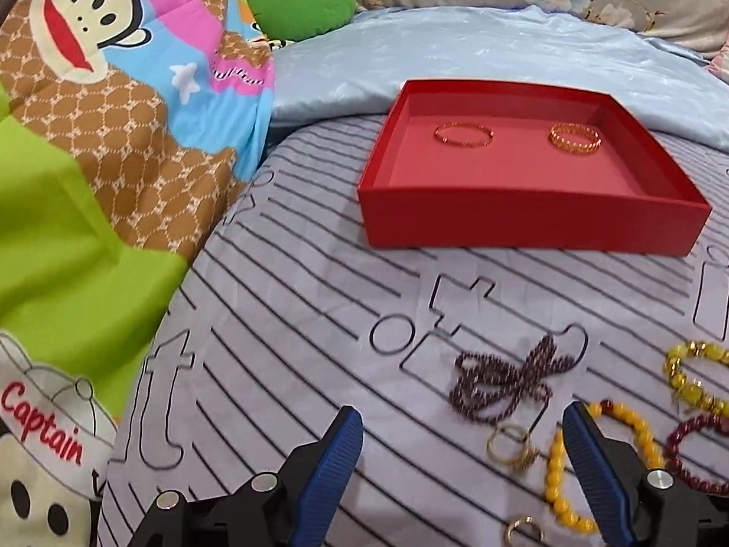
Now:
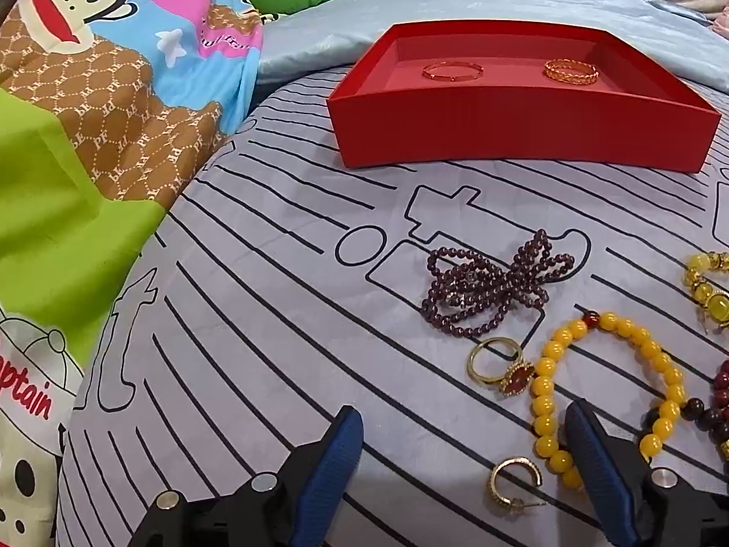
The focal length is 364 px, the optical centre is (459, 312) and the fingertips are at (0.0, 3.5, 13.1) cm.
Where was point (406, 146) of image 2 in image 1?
[428, 235]
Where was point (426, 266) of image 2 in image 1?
[452, 362]
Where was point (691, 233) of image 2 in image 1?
[674, 322]
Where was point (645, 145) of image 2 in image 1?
[640, 236]
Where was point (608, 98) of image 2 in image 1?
[609, 200]
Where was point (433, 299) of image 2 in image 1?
[459, 392]
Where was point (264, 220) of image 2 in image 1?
[298, 297]
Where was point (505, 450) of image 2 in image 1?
[517, 512]
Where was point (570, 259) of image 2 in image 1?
[573, 358]
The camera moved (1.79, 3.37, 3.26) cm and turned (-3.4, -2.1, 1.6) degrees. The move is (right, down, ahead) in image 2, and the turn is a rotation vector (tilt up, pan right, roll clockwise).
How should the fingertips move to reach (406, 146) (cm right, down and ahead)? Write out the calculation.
Match in image 1: (428, 235)
Lens distortion: too large to triangulate
Depth ~ 19.6 cm
Right of the camera ~ -3.1 cm
Down from the camera ~ -9.7 cm
From the fingertips = (right, down, depth) - fingertips = (-3.1, -9.7, 19.6) - (0.0, 3.5, 13.1) = (-3.1, -13.2, 6.5) cm
Between the fingers? no
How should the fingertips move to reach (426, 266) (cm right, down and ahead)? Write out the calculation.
Match in image 1: (452, 362)
Lens distortion: small
Without the rotation = (452, 362) rotated by (3.4, 2.1, -1.6) degrees = (466, 340)
Disparity in y = 340 - 266 = 74 px
Pixels from centre = 340 - 312 = 28 px
Depth = (focal length * move down - pixels from centre * move ahead) / disparity = (364 * 3.37 - 28 * 3.26) / 74 = (1226.68 - 91.28) / 74 = 1135.4 / 74 = 15.3 cm
Right of the camera = (x - centre x) * depth / focal length = (426 - 459) * 15.3 / 364 = -1.4 cm
Down from the camera = (y - centre y) * depth / focal length = (266 - 312) * 15.3 / 364 = -1.9 cm
From the fingertips = (right, down, depth) - fingertips = (-1.4, -1.9, 15.3) - (0.0, 3.5, 13.1) = (-1.4, -5.4, 2.2) cm
Between the fingers? no
